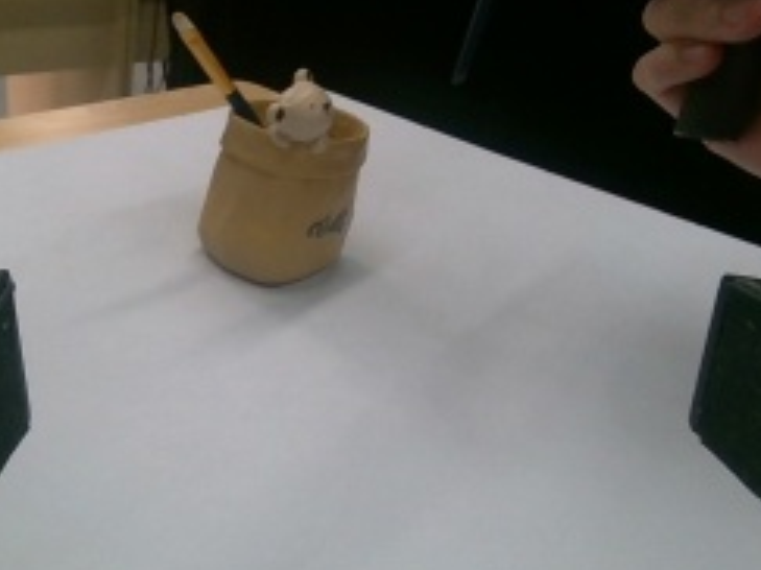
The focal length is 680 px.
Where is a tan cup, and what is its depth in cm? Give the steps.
Position in the image: (277, 214)
Edges: (212, 178), (353, 208)
Span in the image = √((353 − 212)² + (208 − 178)²) = 144 px
Physical span ≈ 7.4 cm
Distance = focal length × physical span / span in the image = 680 × 7.4 / 144 = 34.9 cm
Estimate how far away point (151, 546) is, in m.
0.210
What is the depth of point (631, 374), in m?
0.342
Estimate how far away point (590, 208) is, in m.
0.532
